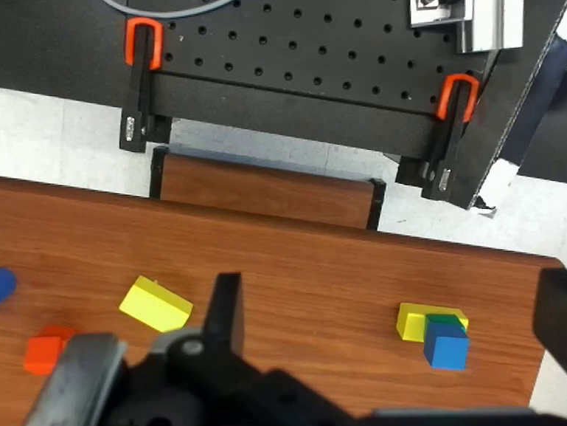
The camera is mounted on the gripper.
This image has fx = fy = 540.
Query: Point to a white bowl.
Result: No white bowl in this image.
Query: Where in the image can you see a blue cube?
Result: (447, 351)
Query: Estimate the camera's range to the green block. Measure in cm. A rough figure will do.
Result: Around 49 cm.
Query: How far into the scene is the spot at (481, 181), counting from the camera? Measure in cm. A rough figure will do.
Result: Around 47 cm.
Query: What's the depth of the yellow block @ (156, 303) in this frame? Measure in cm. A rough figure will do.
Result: Around 49 cm.
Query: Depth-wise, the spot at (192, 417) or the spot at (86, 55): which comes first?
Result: The spot at (192, 417).
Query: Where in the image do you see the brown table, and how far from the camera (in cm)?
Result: (315, 289), 53 cm
